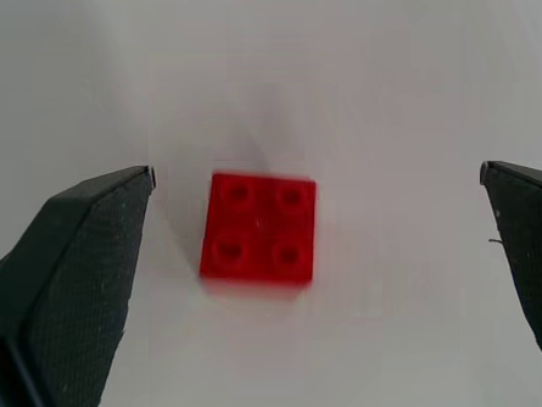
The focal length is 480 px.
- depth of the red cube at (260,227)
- 0.132 m.
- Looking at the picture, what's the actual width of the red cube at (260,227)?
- 0.031 m.
